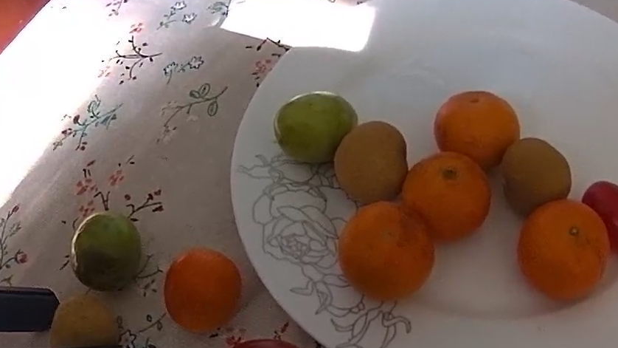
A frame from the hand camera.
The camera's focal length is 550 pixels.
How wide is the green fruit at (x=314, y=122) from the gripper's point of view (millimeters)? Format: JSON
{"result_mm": 26}
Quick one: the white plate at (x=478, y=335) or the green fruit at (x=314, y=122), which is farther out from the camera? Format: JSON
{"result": "green fruit"}
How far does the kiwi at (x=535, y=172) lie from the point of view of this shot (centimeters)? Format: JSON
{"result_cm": 17}
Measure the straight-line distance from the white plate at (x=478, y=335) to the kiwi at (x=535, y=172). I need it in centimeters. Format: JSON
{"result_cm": 6}
